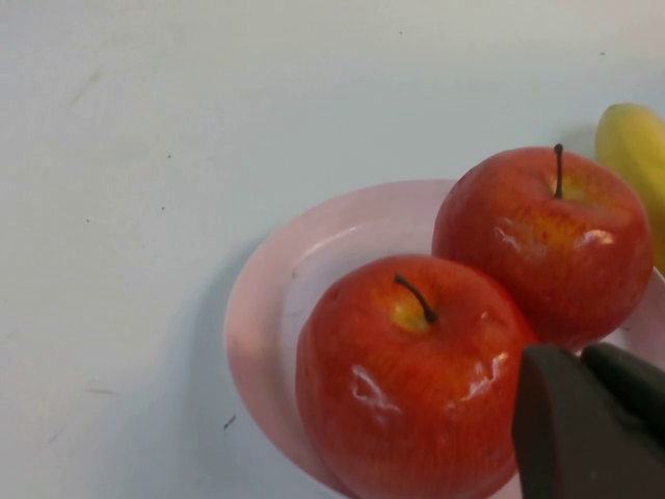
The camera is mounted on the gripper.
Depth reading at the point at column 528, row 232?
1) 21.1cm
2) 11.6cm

1

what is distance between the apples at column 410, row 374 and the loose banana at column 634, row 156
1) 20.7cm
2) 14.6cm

1

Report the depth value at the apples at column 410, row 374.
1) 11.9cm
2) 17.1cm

2

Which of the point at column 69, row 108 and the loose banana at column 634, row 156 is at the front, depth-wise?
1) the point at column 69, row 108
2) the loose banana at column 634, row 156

2

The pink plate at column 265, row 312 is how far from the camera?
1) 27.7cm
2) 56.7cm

1

